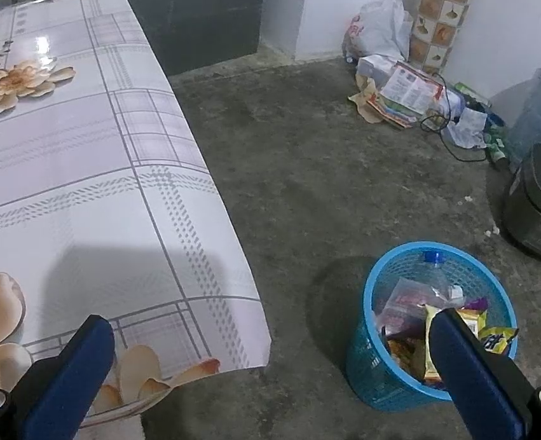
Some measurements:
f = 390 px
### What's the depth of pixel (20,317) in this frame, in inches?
Its depth is about 6.1 in.

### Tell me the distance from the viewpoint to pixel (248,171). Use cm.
I'd estimate 95.9 cm.

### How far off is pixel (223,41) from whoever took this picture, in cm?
Roughly 125.1 cm from the viewpoint.

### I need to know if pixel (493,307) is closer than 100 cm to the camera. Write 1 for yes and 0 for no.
1

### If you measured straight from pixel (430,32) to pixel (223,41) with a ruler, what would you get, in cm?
Straight line: 77.3 cm.

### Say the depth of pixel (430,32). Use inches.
Estimated at 50.0 in.

